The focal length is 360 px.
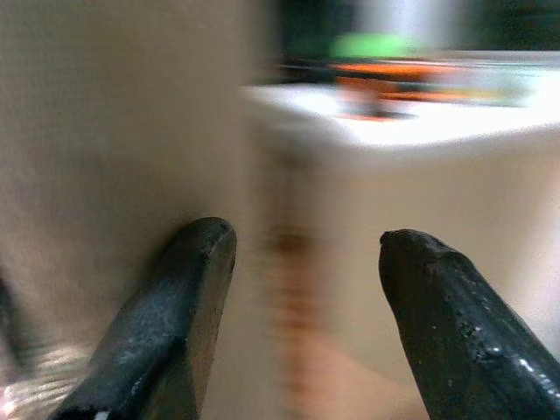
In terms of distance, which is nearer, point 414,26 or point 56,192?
point 56,192

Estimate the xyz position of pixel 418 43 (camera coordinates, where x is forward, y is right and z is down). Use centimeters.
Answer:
(95.5, 37.7, -44.3)

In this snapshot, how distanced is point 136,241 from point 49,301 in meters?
0.02

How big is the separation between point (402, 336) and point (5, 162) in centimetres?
9.0

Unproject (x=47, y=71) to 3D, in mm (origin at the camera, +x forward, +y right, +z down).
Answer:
(60, -40, -23)

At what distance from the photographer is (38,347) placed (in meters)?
0.08

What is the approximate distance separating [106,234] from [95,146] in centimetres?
1.8

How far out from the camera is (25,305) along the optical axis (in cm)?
7.4

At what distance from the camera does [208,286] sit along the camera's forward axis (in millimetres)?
70

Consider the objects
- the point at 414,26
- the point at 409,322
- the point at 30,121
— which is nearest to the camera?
the point at 30,121

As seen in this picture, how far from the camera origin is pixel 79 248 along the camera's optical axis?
0.229 ft

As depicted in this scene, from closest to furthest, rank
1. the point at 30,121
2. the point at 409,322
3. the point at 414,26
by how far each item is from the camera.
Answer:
the point at 30,121 → the point at 409,322 → the point at 414,26

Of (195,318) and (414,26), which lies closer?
(195,318)

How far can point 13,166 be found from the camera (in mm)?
61

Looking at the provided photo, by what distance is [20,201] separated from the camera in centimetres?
6.3

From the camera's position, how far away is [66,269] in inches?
2.78

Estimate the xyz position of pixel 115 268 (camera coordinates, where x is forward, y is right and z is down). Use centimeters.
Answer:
(7.5, -3.5, 1.3)

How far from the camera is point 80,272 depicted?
2.83 inches

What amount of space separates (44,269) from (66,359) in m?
0.02

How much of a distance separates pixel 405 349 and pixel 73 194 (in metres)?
0.08

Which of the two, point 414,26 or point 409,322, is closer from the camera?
point 409,322

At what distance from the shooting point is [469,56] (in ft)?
2.83
